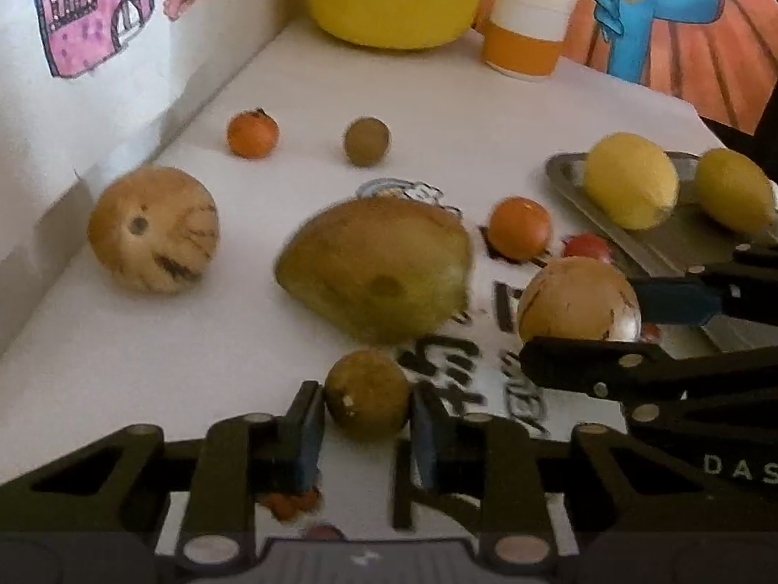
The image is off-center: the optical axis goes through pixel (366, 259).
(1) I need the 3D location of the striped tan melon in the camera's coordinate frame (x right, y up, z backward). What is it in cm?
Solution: (-7.6, 1.4, -17.9)
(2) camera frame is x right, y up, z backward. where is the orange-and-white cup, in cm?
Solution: (15.1, 22.3, -44.4)
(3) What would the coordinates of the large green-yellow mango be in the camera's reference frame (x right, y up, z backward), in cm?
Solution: (0.4, 0.0, -17.0)
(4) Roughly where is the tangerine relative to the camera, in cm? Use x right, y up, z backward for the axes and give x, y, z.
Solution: (-6.2, 7.4, -28.2)
